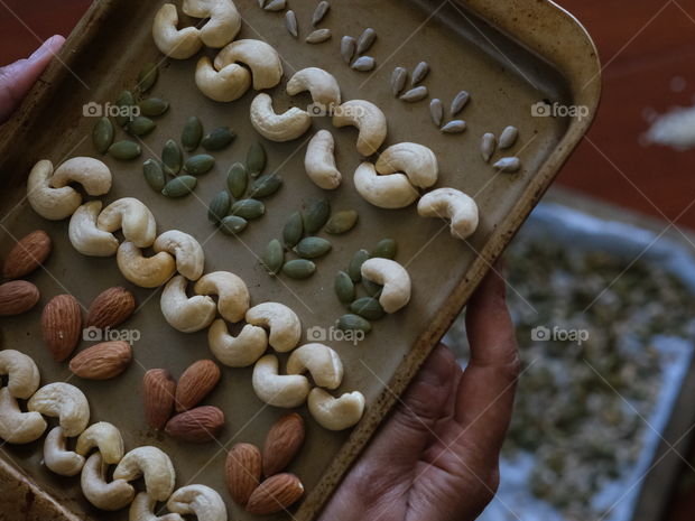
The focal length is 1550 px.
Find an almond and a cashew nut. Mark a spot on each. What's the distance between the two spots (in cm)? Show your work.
Almond: pixel (62, 325), depth: about 53.5 cm
Cashew nut: pixel (253, 61), depth: about 53.9 cm
Offset across the image: about 11.3 cm
Depth offset = 53.9 - 53.5 = 0.4 cm
Distance = sqrt(offset across the image^2 + depth offset^2) = sqrt(11.3^2 + 0.4^2) = 11.3 cm
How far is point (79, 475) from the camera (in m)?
0.531
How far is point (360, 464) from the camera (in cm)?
53.4
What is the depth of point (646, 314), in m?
0.656
